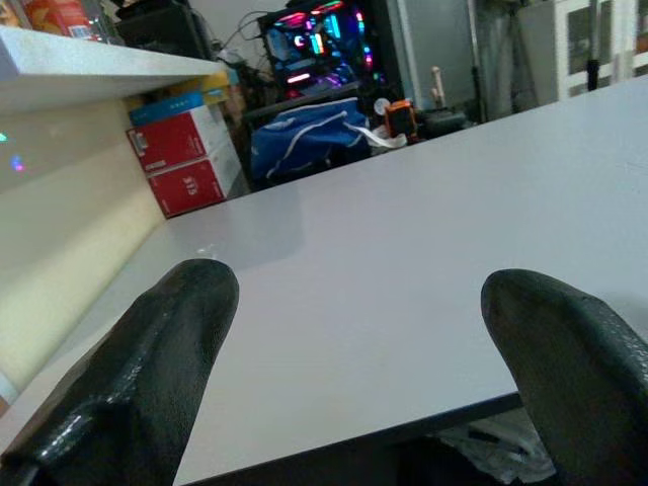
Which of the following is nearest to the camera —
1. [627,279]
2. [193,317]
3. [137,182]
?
[193,317]

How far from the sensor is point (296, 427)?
0.907 ft

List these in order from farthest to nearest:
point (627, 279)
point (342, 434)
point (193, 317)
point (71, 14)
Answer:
1. point (71, 14)
2. point (627, 279)
3. point (342, 434)
4. point (193, 317)

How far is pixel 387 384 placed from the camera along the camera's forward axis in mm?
291

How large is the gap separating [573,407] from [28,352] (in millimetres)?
558

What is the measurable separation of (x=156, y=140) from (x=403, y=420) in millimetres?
845

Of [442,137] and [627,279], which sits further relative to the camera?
[442,137]

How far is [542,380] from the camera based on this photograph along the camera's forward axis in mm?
80

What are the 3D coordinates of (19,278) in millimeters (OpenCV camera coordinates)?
(-367, 39, 488)

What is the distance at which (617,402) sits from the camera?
61 mm

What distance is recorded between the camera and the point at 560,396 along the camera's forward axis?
0.074 meters

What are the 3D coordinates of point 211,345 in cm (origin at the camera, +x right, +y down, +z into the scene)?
(-2.5, 2.2, 8.9)

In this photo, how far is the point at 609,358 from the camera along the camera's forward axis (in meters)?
0.063

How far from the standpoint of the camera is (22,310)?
0.476m

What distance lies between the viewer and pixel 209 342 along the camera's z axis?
0.087 meters

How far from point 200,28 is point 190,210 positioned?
55.8cm

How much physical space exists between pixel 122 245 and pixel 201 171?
0.263m

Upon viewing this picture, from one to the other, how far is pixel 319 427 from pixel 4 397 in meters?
0.361

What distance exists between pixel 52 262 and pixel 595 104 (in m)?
1.008

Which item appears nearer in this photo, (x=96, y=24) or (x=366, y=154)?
(x=96, y=24)

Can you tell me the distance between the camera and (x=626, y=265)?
0.337 metres

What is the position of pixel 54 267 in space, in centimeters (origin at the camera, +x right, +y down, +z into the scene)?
(-36.8, 3.0, 54.9)

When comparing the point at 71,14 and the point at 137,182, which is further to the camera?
the point at 137,182
